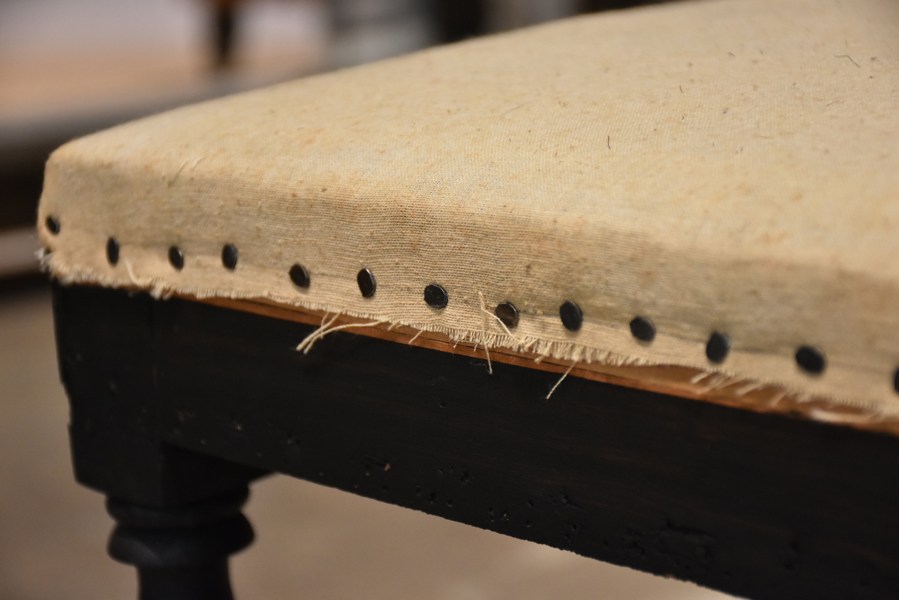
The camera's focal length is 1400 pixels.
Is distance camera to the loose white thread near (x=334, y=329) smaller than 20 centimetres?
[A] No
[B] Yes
A
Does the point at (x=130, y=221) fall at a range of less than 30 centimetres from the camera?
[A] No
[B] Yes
A
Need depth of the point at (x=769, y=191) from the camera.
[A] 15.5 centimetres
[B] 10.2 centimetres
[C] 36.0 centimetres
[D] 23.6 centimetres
C
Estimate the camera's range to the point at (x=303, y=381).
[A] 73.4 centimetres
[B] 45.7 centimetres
B
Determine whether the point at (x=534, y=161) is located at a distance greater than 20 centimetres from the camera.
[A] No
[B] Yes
B
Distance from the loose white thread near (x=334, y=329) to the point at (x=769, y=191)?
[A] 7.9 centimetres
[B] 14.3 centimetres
B
